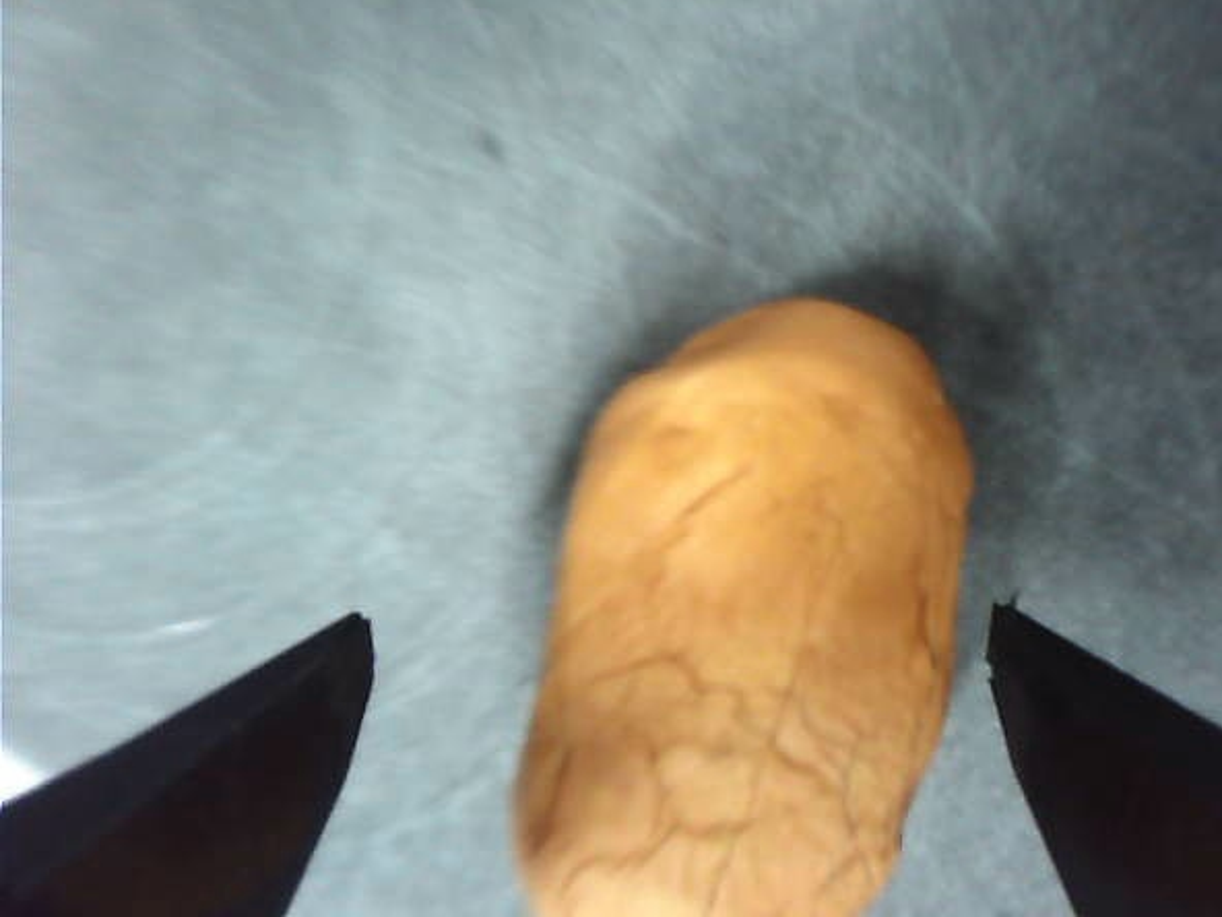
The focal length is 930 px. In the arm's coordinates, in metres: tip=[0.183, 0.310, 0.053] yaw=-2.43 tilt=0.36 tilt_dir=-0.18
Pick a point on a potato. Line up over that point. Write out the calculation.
Potato: at (754, 618)
Going straight down, the gripper lands at: (684, 642)
Gap right in the picture ≈ 0.012 m
Gap up in the picture ≈ 0.009 m
Picture right, in the arm's axes = (cos(yaw), sin(yaw)) = (cos(-2.43), sin(-2.43)) = (-0.757, -0.653)
Picture up, in the arm's axes = (-sin(yaw), cos(yaw)) = (0.653, -0.757)
Move = gap right × picture right + gap up × picture up = 0.012 × (-0.757, -0.653) + 0.009 × (0.653, -0.757) = (-0.003, -0.015) m
Target = tip + move = (0.183, 0.310) + (-0.003, -0.015) = (0.180, 0.295) m
Distance to move = √((-0.003)² + (-0.015)²) = 0.015 m
Lined up before moving (within 0.02 m)? 0.015 < 0.02, so yes
